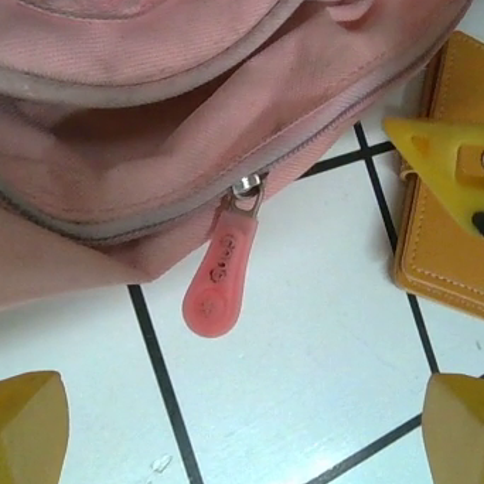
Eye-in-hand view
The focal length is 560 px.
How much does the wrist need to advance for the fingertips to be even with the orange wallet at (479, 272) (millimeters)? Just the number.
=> 104
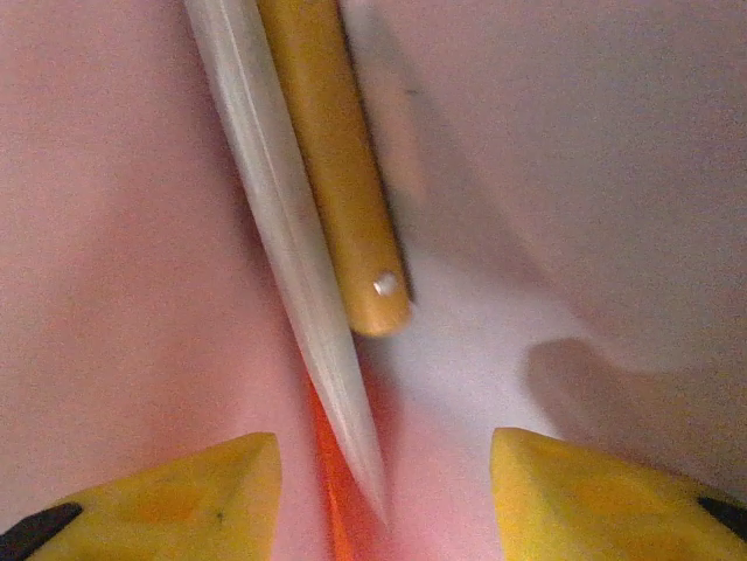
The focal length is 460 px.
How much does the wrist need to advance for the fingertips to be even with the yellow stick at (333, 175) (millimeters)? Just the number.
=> 20
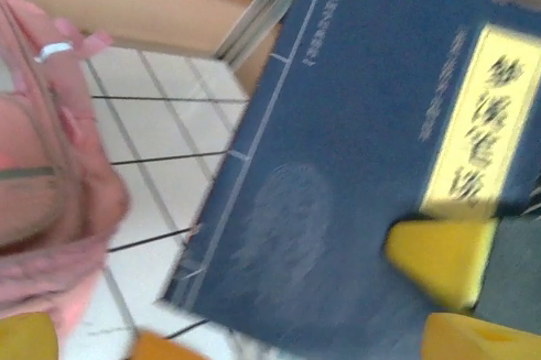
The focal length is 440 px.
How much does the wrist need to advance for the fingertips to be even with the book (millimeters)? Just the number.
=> 101
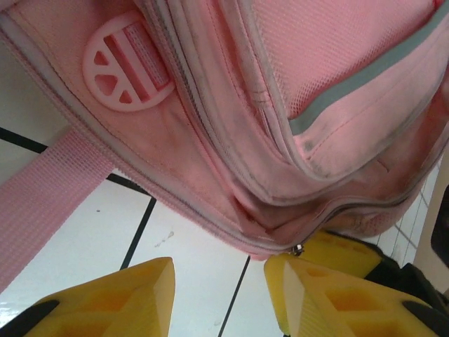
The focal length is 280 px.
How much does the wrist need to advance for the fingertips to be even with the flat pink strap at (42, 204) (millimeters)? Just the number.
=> 27
